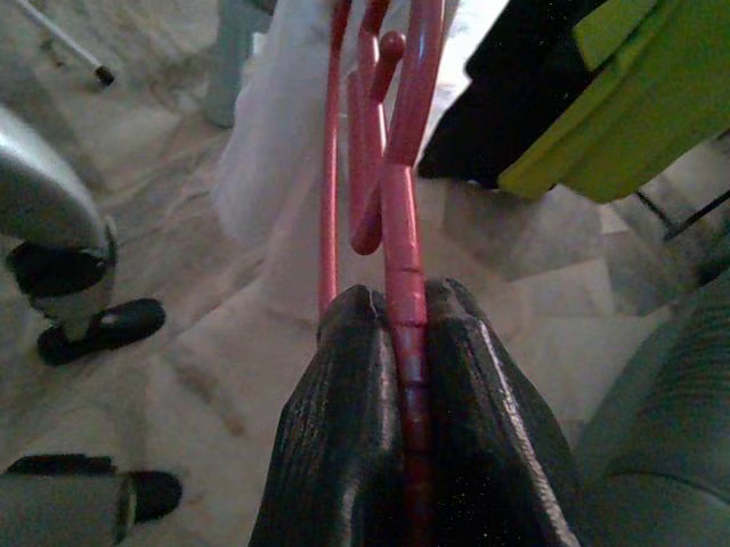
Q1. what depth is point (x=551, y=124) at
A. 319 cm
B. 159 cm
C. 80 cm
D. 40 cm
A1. C. 80 cm

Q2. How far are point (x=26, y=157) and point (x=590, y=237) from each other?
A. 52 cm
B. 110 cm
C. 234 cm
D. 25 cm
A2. B. 110 cm

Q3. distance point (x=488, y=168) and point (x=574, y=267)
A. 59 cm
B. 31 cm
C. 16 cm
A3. B. 31 cm

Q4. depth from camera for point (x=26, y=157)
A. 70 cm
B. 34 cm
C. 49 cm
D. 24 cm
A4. B. 34 cm

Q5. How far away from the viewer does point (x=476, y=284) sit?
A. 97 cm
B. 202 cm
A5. A. 97 cm

